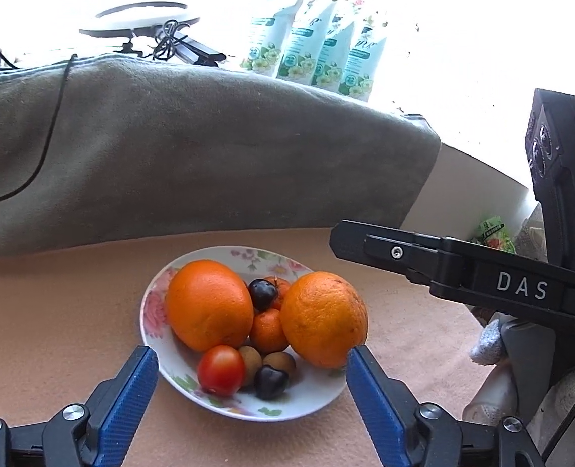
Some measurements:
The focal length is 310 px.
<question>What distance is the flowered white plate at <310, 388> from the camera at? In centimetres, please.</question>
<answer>The flowered white plate at <310, 388> sits about 20.3 cm away.</answer>
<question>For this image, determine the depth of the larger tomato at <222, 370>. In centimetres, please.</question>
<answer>17.2 cm from the camera.</answer>
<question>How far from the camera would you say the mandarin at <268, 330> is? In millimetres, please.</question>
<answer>That's 222 mm.</answer>
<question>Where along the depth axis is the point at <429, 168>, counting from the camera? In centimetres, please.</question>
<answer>The camera is 44.3 cm from the point at <429, 168>.</answer>
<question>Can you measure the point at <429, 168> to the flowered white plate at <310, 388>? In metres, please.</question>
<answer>0.383 m</answer>
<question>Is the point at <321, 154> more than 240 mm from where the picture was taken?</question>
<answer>Yes</answer>
